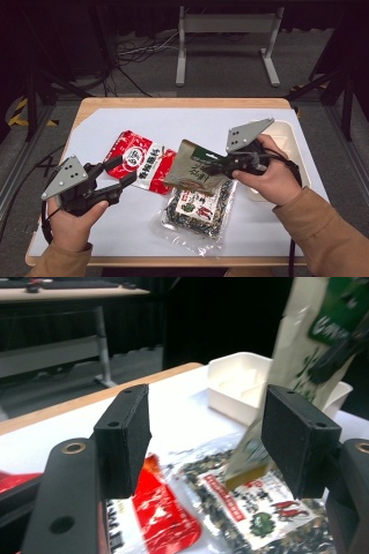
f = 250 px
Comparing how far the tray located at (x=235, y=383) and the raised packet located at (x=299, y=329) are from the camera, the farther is the tray.
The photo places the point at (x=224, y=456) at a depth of 376 millimeters.
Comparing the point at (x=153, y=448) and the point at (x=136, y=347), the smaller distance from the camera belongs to the point at (x=153, y=448).
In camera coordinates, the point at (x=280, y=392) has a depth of 99 millimeters.
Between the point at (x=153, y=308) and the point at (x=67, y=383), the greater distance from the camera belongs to the point at (x=153, y=308).
